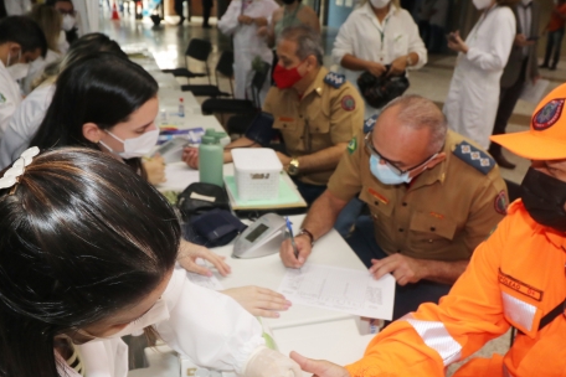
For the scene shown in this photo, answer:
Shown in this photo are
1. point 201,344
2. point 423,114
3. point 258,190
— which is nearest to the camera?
point 201,344

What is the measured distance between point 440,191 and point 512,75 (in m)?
2.63

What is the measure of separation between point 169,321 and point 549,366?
2.88 feet

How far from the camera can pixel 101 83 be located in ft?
5.28

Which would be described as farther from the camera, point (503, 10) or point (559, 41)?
point (559, 41)

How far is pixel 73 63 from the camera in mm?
1739

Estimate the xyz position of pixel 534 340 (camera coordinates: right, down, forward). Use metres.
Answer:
(0.61, 0.37, 1.14)

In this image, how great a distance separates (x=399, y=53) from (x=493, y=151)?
1351mm

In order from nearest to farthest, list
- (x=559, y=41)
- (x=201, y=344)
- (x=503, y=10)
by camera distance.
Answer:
(x=201, y=344), (x=503, y=10), (x=559, y=41)

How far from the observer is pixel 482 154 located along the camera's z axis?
1693 mm

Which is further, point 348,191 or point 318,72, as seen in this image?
point 318,72

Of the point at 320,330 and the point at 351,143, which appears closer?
the point at 320,330

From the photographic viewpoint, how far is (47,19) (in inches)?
158

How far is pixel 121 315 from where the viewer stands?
0.77 metres

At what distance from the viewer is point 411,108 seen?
158cm

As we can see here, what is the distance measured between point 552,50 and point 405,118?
10402 mm

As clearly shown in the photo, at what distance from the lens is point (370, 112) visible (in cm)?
374

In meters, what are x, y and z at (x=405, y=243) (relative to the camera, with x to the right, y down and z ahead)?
(0.49, 0.22, 1.90)

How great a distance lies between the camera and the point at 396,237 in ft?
6.28

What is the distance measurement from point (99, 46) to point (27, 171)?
2.01 metres

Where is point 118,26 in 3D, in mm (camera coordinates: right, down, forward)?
(-4619, -4563, 13661)

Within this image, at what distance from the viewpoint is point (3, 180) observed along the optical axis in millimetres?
694

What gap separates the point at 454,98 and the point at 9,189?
11.9 ft
